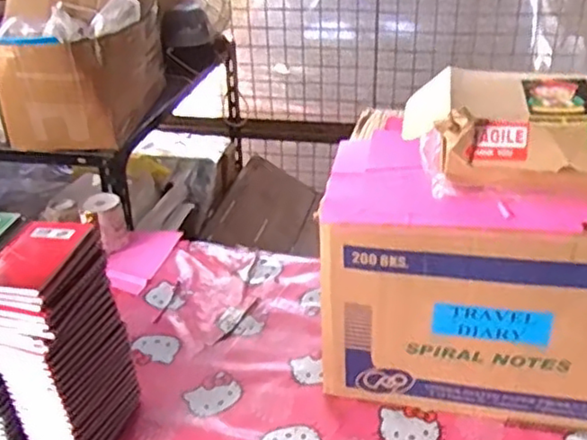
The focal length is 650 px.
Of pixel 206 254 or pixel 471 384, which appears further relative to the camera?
pixel 206 254

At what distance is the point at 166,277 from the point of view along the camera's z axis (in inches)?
45.71

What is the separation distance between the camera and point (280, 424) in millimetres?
864

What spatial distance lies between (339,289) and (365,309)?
0.042 meters

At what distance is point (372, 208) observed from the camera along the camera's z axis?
75.5 cm

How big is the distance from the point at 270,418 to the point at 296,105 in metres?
1.365

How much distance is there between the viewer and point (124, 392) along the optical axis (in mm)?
855

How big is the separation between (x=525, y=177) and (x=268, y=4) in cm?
140.1

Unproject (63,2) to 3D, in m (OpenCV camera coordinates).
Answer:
(-0.419, -0.395, 1.199)

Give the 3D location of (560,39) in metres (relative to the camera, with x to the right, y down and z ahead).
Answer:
(0.757, -0.511, 1.877)

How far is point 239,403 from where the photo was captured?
2.934ft

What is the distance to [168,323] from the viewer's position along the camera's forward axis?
1065 mm

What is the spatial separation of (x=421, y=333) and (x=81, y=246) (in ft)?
1.386

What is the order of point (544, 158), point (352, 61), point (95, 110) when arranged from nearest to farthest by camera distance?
point (544, 158), point (95, 110), point (352, 61)

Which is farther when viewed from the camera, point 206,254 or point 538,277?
point 206,254

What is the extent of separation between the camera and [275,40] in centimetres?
198.5

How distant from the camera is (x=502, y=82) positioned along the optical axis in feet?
2.692

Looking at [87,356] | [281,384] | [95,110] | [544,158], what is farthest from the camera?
[95,110]

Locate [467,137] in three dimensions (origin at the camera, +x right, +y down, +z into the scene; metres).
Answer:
(0.189, -0.088, 0.712)

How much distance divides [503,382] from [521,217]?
0.752 ft

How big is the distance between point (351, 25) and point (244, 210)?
0.622 meters

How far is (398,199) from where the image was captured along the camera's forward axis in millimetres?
758

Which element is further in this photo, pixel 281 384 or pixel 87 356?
pixel 281 384
